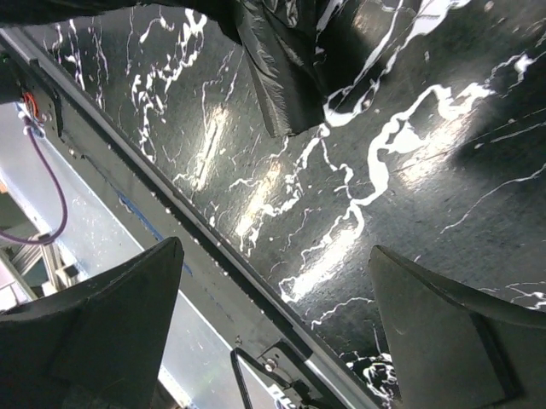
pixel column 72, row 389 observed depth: 0.071 m
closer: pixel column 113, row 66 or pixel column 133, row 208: pixel column 113, row 66
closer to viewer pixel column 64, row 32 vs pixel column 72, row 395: pixel column 72, row 395
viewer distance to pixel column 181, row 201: 0.364 m
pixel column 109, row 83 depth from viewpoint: 0.347 m
